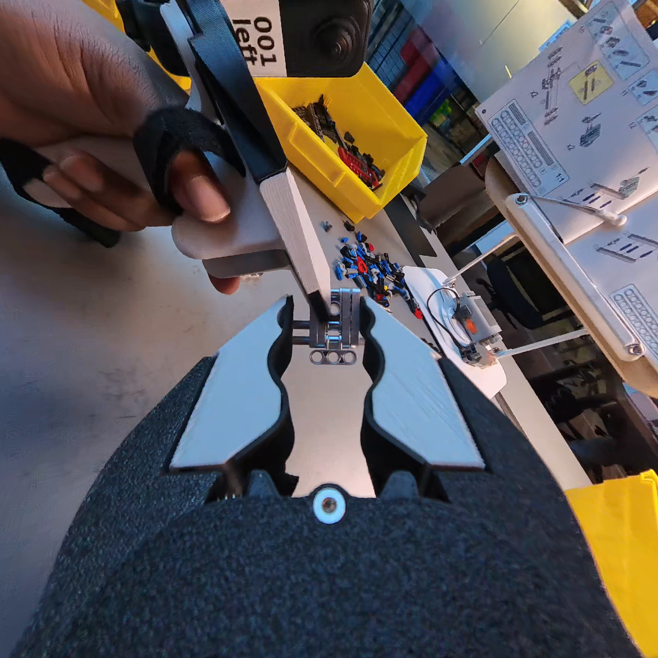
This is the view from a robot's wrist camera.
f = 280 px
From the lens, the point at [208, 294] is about 0.204 meters away.
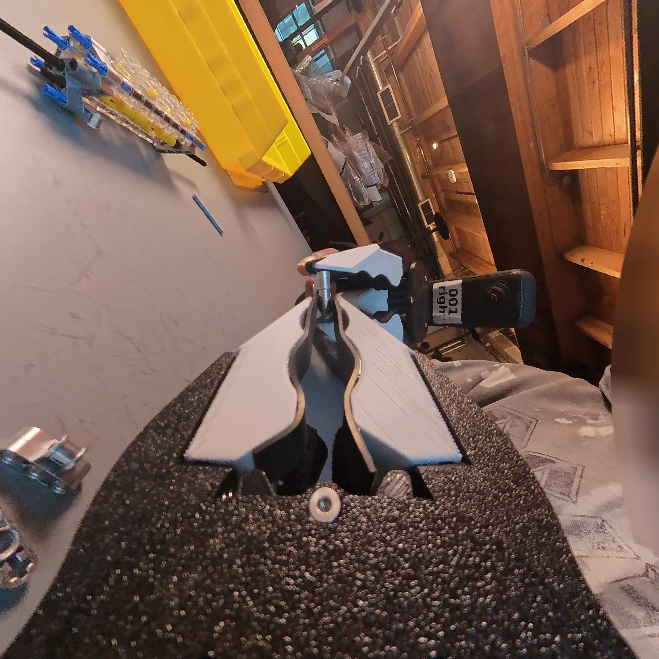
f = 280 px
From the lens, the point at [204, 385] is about 0.082 meters away.
